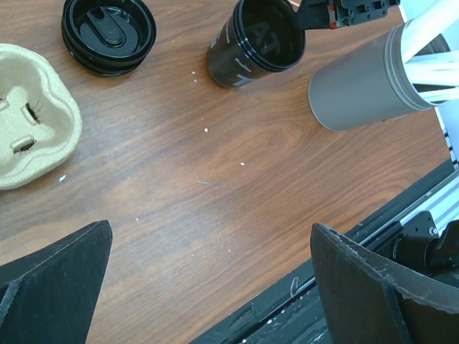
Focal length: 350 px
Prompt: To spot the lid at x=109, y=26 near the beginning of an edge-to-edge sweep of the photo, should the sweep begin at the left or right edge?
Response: left

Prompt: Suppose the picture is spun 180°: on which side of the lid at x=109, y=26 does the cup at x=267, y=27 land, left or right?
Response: left

